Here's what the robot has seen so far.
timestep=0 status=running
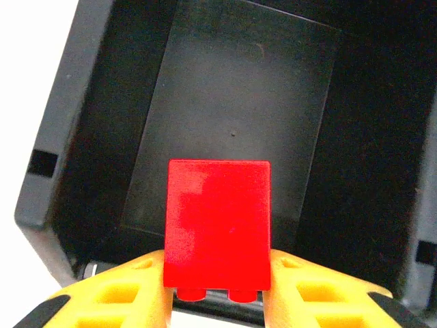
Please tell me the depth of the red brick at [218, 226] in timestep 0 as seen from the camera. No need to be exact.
Around 78 mm
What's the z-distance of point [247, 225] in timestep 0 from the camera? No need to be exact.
Around 78 mm
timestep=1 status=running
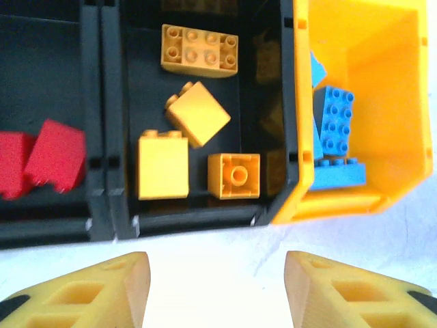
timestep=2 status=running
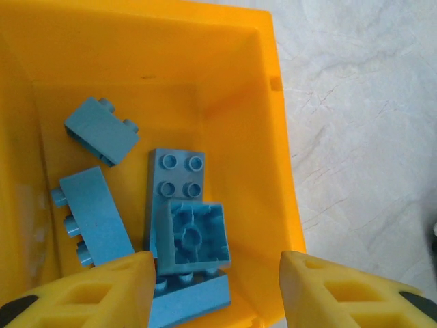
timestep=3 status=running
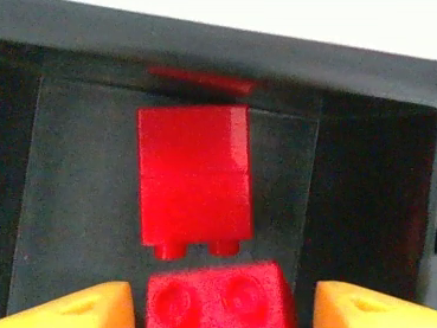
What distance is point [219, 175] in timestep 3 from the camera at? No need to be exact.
Around 129 mm
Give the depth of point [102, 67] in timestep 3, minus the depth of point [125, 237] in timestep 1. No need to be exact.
-85 mm
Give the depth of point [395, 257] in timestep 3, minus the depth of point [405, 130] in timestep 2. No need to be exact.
-195 mm
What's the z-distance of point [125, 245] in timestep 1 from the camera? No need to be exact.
Around 224 mm
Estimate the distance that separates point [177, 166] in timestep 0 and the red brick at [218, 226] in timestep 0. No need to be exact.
Around 21 mm
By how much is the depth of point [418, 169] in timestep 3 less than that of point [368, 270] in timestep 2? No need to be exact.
164 mm
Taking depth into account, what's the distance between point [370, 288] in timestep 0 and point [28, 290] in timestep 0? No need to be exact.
Around 164 mm
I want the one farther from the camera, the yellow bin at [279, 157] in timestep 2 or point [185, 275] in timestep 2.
Point [185, 275] in timestep 2
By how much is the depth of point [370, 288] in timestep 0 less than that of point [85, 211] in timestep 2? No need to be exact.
63 mm
